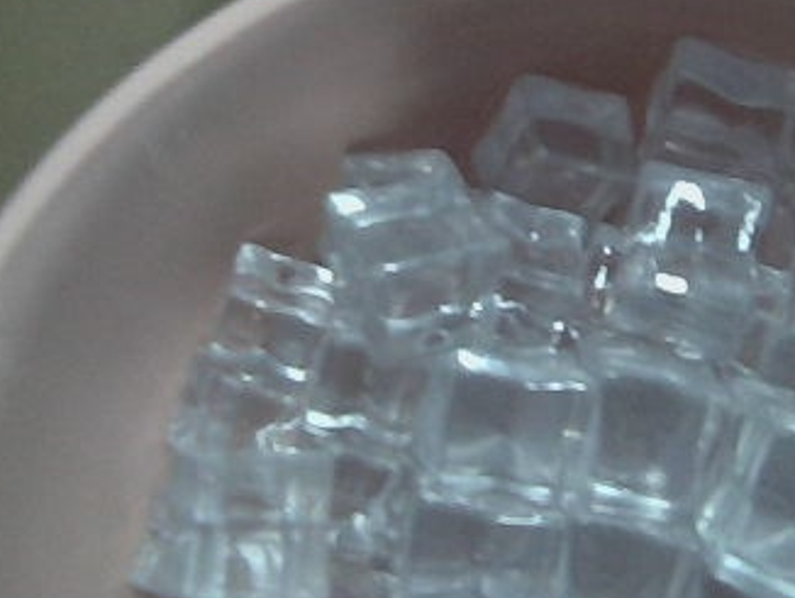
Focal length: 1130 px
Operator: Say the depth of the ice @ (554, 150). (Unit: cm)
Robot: 19.5 cm
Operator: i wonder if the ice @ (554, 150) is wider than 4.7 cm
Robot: no
